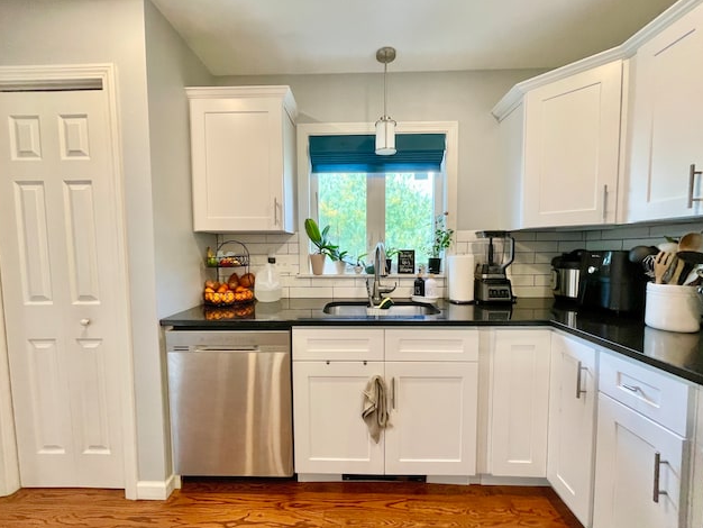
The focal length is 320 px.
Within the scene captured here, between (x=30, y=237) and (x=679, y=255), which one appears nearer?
(x=679, y=255)

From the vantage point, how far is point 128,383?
1634 millimetres

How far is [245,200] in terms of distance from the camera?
196 centimetres

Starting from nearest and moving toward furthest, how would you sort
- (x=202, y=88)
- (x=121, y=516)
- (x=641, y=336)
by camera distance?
(x=641, y=336) → (x=121, y=516) → (x=202, y=88)

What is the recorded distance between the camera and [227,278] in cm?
231

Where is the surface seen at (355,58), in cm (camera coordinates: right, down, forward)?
(2, -132, 207)

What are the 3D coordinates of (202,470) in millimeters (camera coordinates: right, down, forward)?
(-790, 1093, 1697)

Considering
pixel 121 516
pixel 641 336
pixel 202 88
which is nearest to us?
pixel 641 336

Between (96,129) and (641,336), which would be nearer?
(641,336)

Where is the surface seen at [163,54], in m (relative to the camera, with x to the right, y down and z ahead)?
(-0.99, -1.10, 1.68)

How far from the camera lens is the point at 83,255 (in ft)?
5.25

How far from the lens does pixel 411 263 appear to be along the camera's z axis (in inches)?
91.2

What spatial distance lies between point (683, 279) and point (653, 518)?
931mm

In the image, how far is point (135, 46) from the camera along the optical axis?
153 centimetres

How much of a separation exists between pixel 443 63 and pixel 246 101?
1305 millimetres

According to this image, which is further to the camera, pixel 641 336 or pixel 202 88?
pixel 202 88

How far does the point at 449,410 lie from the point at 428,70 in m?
2.16

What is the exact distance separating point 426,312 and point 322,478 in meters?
1.11

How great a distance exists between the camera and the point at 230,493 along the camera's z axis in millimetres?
1717

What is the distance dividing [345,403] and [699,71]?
205 centimetres

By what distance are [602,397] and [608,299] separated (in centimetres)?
67

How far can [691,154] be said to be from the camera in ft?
4.16

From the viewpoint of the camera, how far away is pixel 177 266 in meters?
1.82
